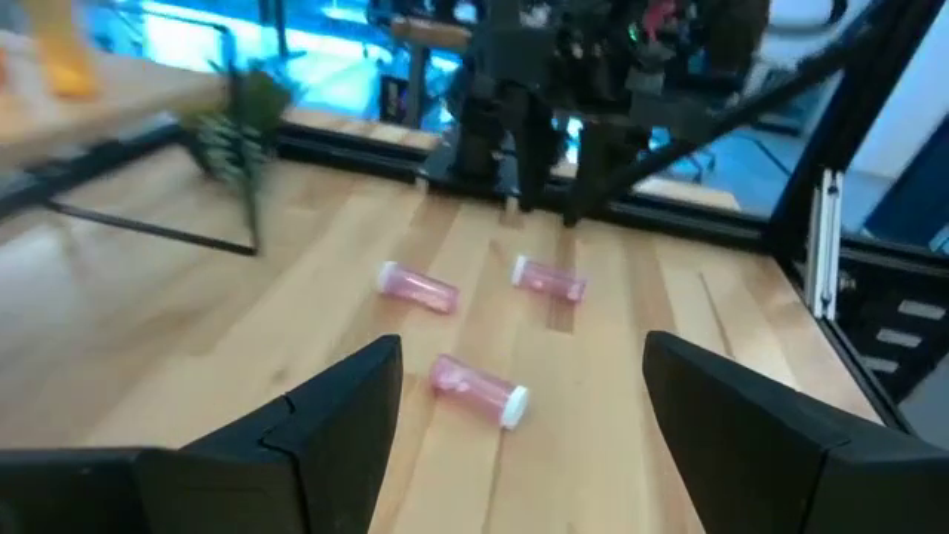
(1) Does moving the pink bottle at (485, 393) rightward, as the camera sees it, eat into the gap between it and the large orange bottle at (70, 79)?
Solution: no
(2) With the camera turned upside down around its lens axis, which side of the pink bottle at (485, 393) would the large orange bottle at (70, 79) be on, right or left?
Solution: right
